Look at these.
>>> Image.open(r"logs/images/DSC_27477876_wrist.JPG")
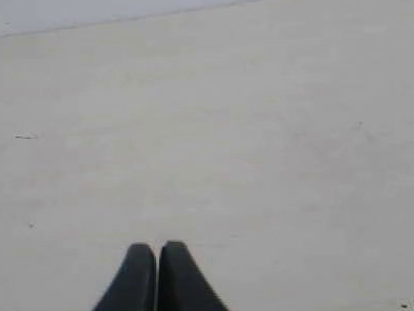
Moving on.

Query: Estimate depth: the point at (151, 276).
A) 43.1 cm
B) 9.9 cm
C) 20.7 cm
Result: B
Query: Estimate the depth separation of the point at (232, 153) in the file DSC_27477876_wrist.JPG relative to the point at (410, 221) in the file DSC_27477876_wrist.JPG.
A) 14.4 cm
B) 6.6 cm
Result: B
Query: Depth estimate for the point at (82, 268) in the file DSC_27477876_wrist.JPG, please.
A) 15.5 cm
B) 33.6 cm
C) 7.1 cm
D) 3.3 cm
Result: B
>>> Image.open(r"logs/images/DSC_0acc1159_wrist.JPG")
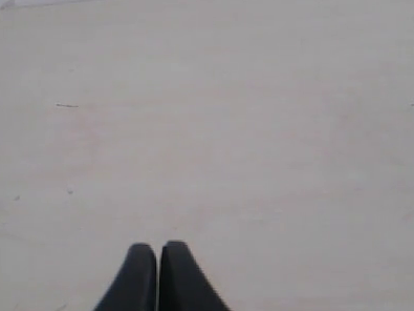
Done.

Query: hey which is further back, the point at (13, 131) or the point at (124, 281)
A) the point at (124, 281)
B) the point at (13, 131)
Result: B
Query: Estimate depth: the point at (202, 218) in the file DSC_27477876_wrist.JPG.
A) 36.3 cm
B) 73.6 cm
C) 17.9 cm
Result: A
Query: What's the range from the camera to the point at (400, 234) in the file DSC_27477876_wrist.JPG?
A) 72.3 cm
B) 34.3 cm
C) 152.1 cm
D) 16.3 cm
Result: B
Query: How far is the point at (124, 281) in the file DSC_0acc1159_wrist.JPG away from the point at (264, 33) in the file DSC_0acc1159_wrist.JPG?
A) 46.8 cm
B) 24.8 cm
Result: A
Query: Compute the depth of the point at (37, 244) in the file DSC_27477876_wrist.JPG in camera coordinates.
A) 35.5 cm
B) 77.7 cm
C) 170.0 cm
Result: A
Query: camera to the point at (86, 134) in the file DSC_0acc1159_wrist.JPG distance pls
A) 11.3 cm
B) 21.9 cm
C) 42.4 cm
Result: C
